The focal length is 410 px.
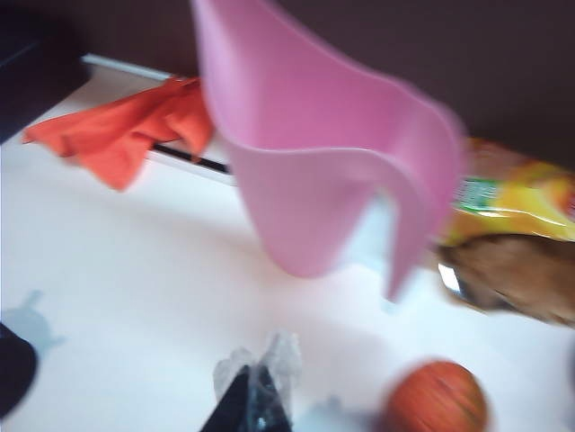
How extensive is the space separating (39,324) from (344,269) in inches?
11.91

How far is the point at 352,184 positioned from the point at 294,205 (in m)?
0.055

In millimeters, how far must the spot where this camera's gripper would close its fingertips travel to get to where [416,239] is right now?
189

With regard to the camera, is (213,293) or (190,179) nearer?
(213,293)

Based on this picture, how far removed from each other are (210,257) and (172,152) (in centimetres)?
18.4

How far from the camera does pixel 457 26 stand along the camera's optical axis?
1.292 ft

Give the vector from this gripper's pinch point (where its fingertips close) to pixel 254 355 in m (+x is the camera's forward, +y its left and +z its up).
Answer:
(0.269, 0.025, -0.088)

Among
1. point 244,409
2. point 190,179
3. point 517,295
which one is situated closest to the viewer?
point 244,409

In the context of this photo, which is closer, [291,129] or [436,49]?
[291,129]

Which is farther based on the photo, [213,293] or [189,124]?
[189,124]

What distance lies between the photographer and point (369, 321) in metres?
0.381

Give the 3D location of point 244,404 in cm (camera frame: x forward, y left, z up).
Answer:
(8.2, 1.0, -3.8)

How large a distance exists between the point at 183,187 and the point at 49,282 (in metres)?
0.175

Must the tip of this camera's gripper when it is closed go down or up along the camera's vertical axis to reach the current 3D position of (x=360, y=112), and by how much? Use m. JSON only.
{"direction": "up", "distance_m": 0.116}

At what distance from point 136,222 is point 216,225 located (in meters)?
0.095

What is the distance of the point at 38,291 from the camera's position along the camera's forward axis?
41.9cm

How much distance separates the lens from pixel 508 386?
339 millimetres

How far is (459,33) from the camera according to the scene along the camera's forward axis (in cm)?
39.9

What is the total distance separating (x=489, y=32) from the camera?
1.273ft

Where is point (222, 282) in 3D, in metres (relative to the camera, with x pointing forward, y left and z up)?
(0.416, 0.072, -0.069)

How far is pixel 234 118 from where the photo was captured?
1.040 feet

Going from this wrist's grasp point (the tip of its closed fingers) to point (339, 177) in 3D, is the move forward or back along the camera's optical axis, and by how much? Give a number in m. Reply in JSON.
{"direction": "forward", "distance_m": 0.155}

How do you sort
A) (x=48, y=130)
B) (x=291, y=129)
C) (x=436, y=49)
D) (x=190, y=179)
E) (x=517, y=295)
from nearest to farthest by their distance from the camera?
1. (x=291, y=129)
2. (x=517, y=295)
3. (x=436, y=49)
4. (x=190, y=179)
5. (x=48, y=130)

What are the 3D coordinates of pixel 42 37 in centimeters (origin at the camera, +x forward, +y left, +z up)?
(58.4, 35.7, 25.3)

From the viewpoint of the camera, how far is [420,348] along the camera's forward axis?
36.3cm

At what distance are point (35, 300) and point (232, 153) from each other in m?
0.282

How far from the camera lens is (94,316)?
0.398m
